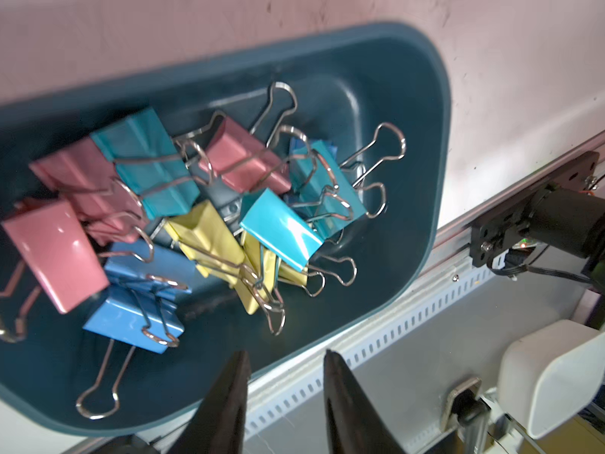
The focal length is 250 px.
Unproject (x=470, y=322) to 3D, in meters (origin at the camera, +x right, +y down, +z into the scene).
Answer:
(0.260, 0.139, 0.420)

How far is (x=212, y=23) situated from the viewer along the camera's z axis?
13.2cm

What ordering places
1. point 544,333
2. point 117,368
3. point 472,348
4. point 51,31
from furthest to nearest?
point 544,333, point 472,348, point 117,368, point 51,31

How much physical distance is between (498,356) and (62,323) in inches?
26.94

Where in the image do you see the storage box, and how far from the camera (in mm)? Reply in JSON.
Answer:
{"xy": [402, 129], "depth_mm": 167}

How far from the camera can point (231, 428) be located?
2.85 inches

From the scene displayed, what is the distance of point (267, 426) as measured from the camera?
307 millimetres

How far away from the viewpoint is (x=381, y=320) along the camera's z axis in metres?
0.311

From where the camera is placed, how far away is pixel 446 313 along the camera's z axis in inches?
14.71

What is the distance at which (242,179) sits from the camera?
15.2 cm

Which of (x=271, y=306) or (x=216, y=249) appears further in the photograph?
(x=271, y=306)

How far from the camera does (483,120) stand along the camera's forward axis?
246mm

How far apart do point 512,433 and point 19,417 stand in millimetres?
1119

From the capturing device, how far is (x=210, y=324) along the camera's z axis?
0.606ft

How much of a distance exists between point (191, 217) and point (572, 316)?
84.5cm

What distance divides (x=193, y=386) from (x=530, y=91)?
14.45 inches

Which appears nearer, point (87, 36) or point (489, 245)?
point (87, 36)

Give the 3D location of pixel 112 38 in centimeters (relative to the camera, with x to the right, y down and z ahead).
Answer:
(-9.4, -8.8, 11.7)
